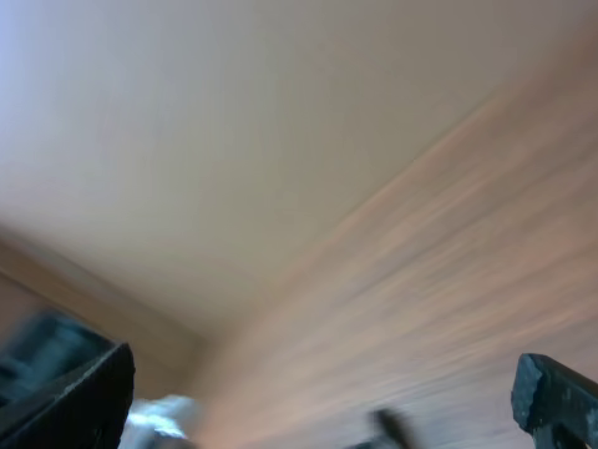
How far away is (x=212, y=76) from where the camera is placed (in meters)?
0.629

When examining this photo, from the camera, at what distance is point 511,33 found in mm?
479

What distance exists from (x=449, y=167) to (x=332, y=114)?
0.201m

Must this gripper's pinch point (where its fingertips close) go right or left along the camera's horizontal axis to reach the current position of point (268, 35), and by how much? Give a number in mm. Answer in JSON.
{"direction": "left", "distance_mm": 49}

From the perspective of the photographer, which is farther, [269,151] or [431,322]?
[269,151]

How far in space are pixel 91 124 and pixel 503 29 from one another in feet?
2.247

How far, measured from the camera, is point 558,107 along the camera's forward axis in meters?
0.392

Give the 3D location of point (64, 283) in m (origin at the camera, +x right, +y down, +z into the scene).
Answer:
(-0.575, 0.145, 1.033)

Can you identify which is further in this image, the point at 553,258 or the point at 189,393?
the point at 189,393

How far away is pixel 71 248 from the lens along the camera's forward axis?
1.026 metres

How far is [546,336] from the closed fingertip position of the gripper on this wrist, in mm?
230

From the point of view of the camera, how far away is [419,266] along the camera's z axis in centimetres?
43.8

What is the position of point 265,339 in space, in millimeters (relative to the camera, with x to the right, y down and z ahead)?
(-55, 199, 703)

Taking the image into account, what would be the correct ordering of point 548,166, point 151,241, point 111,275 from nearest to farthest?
point 548,166 → point 151,241 → point 111,275

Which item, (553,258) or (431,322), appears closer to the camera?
(553,258)

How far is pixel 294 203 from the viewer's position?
2.468ft

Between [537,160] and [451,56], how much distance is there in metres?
0.217

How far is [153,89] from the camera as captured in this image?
67.0 centimetres

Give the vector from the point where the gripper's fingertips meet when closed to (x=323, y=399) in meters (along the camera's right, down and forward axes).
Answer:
(0.020, 0.156, 0.344)

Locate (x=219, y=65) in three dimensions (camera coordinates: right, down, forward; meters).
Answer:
(-0.117, -0.238, 0.613)

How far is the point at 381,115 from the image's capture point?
0.595 meters

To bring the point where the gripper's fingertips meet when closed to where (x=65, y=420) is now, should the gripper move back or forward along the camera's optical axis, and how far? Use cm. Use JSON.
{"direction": "back", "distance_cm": 2.0}

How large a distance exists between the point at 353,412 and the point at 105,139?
2.143ft

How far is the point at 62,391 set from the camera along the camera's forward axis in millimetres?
74

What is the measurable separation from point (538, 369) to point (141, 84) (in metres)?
0.708

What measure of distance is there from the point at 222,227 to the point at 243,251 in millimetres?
72

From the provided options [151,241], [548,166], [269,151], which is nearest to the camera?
[548,166]
